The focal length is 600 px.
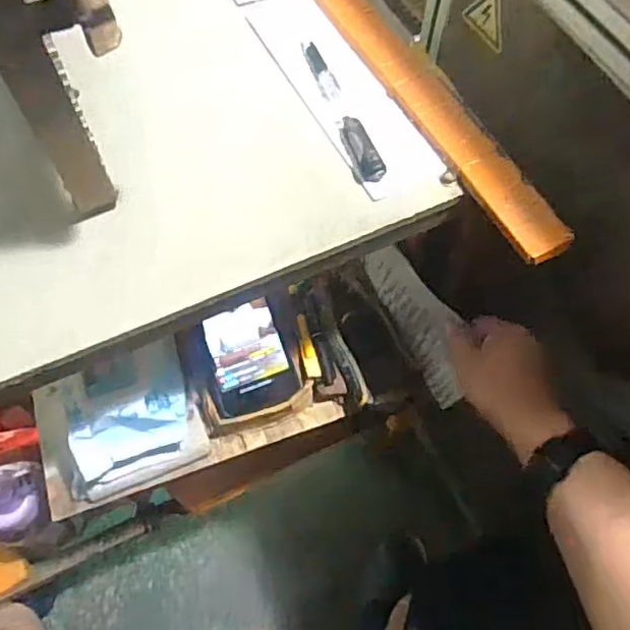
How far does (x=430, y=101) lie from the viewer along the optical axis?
1.377 ft

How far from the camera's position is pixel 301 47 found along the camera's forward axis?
1.498 feet

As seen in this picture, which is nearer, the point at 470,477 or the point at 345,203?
the point at 345,203

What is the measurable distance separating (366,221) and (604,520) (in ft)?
0.77

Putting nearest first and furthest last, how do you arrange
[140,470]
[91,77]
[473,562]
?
[91,77] < [140,470] < [473,562]

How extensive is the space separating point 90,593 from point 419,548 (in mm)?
565

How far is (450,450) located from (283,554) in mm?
352

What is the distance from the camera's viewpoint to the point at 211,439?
1.912 ft

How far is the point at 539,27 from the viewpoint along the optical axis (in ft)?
1.39

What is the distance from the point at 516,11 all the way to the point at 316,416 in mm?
390

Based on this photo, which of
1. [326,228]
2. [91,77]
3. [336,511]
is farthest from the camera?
[336,511]

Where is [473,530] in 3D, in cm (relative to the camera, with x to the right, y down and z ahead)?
(25.7, 34.8, 100.9)

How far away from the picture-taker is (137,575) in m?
1.07

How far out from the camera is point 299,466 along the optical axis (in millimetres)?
1123

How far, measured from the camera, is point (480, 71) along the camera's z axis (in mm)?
491

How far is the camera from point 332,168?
40.7 centimetres

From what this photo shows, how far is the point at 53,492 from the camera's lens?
1.870 feet

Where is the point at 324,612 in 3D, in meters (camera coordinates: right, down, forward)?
(0.014, 0.508, 1.065)

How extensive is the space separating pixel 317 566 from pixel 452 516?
0.26m

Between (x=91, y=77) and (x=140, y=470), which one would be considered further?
(x=140, y=470)

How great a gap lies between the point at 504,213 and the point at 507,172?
0.03m

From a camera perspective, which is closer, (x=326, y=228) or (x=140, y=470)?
(x=326, y=228)

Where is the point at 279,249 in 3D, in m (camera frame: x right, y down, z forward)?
(-0.023, -0.042, 0.383)
